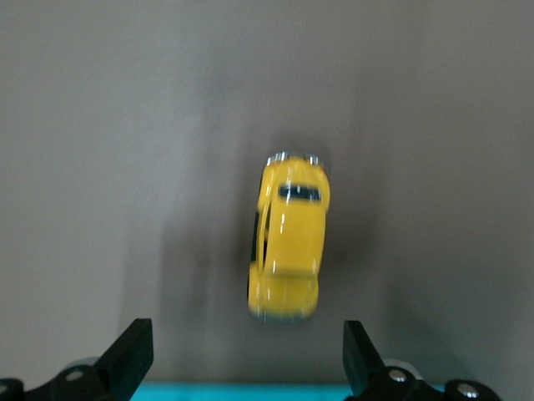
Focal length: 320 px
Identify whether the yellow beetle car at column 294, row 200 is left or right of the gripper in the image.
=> Right.
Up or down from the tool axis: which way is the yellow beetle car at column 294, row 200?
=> Up.
